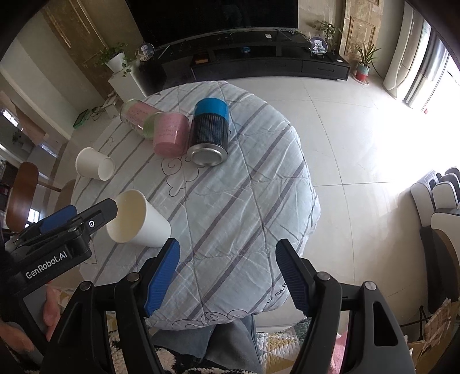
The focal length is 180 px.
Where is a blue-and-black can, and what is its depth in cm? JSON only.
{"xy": [208, 148], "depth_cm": 25.2}
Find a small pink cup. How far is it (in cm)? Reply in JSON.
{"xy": [171, 130], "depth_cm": 28.0}
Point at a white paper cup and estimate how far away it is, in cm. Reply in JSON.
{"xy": [138, 223], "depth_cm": 19.0}
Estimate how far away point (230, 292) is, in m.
0.224
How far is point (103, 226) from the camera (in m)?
0.295
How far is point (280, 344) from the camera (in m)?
0.459
